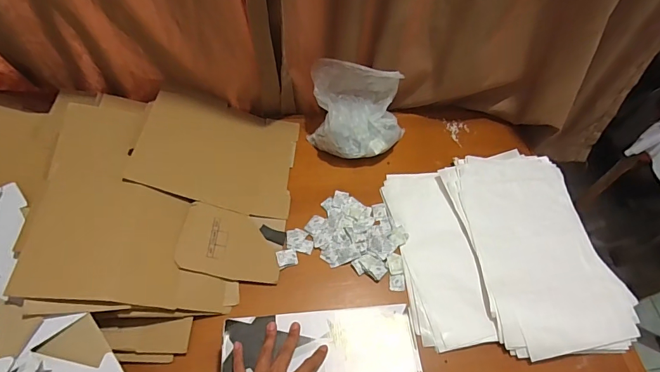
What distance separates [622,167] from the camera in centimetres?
109.4

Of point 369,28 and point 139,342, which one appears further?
point 369,28

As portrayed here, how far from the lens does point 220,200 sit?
789 millimetres

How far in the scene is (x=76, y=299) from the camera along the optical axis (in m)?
0.61

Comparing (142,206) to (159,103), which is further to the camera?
(159,103)

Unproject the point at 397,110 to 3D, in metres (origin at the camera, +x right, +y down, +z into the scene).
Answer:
(0.170, -0.189, 0.982)

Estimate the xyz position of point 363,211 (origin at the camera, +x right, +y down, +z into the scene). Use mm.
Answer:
(70, 52, 816)

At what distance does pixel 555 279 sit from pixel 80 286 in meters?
0.82

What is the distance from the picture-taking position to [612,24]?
2.557ft

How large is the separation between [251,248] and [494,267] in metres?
0.47

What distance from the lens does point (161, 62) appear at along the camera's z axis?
0.81 metres

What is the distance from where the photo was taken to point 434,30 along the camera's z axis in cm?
80.4

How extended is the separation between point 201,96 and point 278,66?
0.21m

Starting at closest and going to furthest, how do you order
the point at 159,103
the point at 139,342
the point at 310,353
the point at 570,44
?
the point at 310,353
the point at 139,342
the point at 570,44
the point at 159,103

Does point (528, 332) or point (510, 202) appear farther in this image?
point (510, 202)

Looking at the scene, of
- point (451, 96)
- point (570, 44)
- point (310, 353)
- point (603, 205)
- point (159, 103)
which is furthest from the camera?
point (603, 205)

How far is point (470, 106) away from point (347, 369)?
2.409 feet

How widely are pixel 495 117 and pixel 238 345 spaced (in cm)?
80.2

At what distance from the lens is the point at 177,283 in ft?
2.25

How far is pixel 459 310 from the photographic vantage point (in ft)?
2.32

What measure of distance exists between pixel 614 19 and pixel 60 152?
107.6 cm

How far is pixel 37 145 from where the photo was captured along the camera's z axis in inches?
28.12

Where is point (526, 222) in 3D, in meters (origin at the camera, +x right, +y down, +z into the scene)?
(0.399, 0.074, 0.791)
